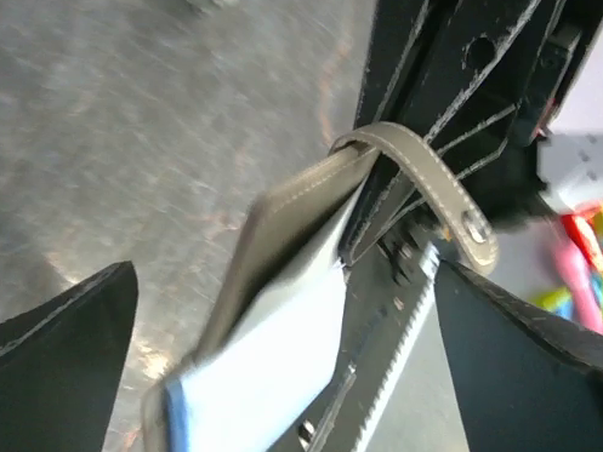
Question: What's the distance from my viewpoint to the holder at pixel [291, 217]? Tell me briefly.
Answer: From the viewpoint of this photo, the holder at pixel [291, 217] is 13.1 cm away.

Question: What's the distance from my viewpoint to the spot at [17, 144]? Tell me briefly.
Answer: From the viewpoint of this photo, the spot at [17, 144] is 30.6 cm away.

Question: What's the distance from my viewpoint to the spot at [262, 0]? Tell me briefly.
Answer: From the viewpoint of this photo, the spot at [262, 0] is 45.3 cm away.

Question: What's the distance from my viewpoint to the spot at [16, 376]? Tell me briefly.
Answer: From the viewpoint of this photo, the spot at [16, 376] is 8.3 cm away.

